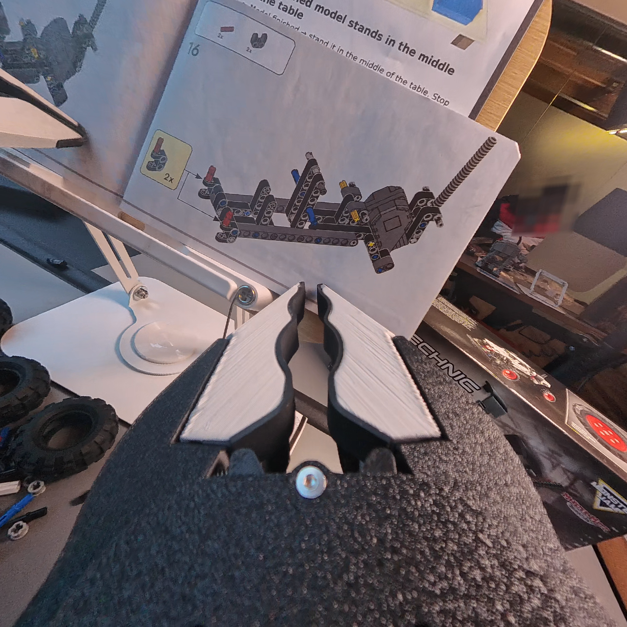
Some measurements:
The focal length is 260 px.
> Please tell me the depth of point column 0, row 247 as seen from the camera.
12.3 in
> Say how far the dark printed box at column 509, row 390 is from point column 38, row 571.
13.5 in
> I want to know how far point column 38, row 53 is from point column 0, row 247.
11.0 in
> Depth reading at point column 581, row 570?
10.9 in
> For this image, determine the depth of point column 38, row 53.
5.8 in
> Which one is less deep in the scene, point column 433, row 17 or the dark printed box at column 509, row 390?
point column 433, row 17
